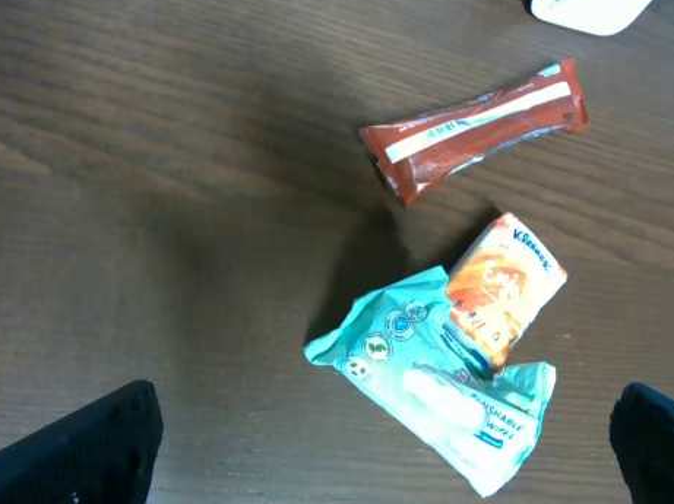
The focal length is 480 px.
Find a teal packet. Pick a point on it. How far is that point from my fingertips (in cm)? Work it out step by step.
Where the fingertips would meet: at (379, 410), depth ≈ 9.5 cm
Teal packet: at (472, 415), depth ≈ 21.2 cm
Forward = object depth - fingertip depth = 21.2 - 9.5 = 11.7 cm
Right of the fingertips ≈ 4.0 cm
Down from the fingertips ≈ 4.4 cm
Straight-line distance = sqrt(forward^2 + right^2 + down^2) = sqrt(11.7^2 + 4.0^2 + 4.4^2) = 13.1 cm
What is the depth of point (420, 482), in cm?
24.0
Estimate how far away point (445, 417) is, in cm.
21.3
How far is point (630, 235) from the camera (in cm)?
32.8
